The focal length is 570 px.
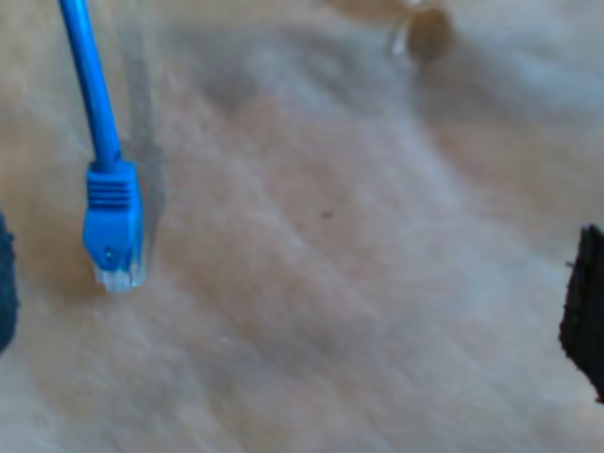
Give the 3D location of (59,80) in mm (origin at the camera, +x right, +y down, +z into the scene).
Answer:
(-69, -40, 161)

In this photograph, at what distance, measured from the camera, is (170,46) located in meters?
0.159

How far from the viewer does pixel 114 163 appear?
15.0 cm

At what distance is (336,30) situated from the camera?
0.157m

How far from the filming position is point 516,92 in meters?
0.160

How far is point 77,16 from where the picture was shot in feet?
0.459

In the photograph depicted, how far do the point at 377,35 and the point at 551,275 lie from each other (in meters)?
0.087

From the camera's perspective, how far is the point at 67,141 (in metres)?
0.165

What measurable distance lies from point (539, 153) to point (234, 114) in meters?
0.087

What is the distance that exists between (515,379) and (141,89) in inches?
5.63

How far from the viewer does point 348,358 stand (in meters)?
0.181

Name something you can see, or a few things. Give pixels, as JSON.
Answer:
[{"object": "cable", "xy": [111, 217]}]

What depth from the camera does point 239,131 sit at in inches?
6.41

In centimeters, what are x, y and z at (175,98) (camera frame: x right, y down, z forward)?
(-3.7, -3.5, 16.1)

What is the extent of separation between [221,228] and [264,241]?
13mm
